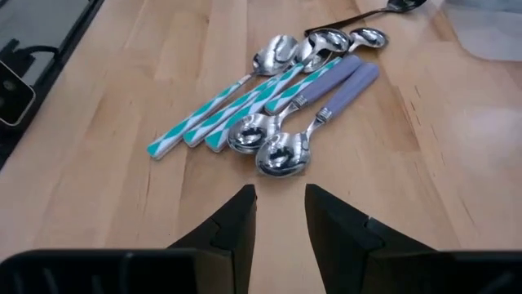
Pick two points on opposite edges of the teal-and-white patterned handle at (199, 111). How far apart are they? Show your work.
Actual size ≈ 9.4 cm
Endpoints: (150, 155), (230, 85)
Size in pixels = √((230 − 150)² + (155 − 85)²) = 106 px
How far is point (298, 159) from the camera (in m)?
0.190
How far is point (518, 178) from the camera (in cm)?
19.0
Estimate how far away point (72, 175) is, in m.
0.203
